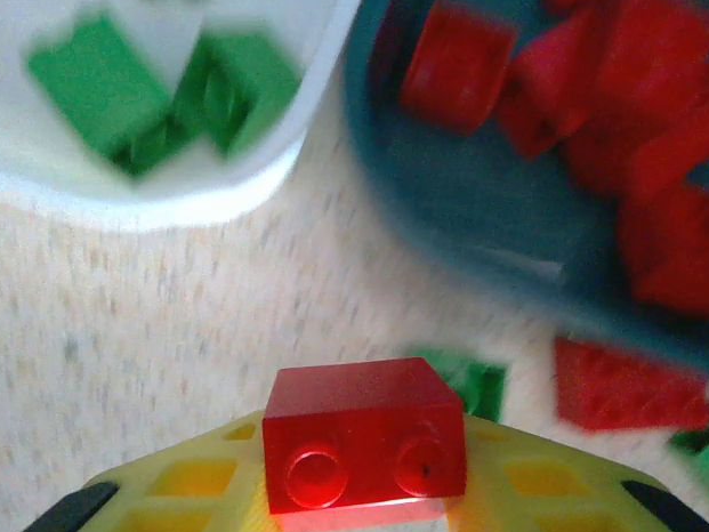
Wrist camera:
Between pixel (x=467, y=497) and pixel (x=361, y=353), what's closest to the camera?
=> Pixel (x=467, y=497)
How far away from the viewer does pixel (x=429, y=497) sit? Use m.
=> About 0.069 m
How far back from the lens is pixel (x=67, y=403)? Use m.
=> About 0.161 m
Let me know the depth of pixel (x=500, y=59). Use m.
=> About 0.155 m
